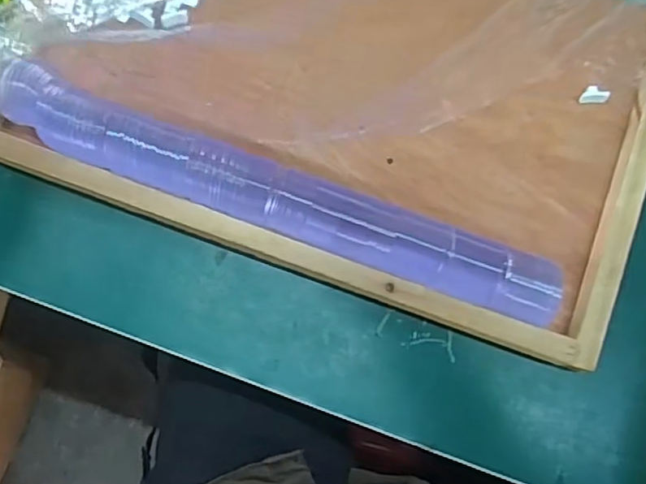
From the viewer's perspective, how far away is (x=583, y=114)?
51.3 centimetres

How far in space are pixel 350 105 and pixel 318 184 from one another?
86 mm

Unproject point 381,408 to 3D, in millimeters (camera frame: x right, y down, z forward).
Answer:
(40, 121, 444)

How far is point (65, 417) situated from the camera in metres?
1.04

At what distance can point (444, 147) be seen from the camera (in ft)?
1.60

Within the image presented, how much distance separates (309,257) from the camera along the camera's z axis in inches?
16.94

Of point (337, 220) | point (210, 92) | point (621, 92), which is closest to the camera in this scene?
point (337, 220)

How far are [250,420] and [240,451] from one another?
2.6cm

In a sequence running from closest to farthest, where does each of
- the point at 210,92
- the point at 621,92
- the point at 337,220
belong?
the point at 337,220 → the point at 210,92 → the point at 621,92

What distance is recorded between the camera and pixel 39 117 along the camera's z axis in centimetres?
39.4

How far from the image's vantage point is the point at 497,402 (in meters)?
0.46

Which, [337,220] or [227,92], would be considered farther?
[227,92]

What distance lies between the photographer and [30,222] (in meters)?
0.43

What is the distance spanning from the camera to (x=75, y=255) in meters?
0.43

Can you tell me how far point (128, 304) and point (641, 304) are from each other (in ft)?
1.24

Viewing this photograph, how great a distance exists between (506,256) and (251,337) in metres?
0.18

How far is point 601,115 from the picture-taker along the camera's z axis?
1.688ft

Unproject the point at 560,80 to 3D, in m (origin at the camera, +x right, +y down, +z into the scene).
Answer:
(0.177, -0.122, 0.511)

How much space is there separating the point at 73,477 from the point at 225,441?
0.72 metres

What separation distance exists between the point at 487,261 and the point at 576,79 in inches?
7.23

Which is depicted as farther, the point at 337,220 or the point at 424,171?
the point at 424,171

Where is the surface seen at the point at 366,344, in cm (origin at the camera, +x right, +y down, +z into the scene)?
(2.9, 7.6, 45.1)

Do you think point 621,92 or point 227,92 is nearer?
point 227,92
